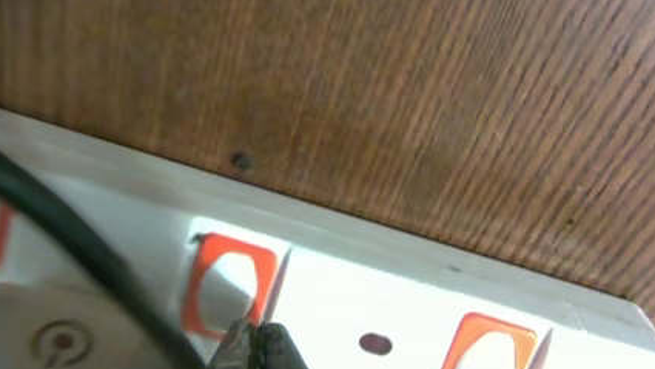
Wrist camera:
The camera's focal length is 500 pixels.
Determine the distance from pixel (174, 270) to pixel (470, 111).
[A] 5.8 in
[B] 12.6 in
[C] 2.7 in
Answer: C
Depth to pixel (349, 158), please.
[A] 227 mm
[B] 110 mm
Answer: B
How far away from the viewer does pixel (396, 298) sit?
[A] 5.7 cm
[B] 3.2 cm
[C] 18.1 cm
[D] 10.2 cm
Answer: D
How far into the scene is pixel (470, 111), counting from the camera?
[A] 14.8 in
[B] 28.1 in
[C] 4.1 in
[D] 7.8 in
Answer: C
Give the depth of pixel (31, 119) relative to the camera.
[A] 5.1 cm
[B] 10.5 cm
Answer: B
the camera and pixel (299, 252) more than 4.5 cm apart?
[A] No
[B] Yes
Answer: B
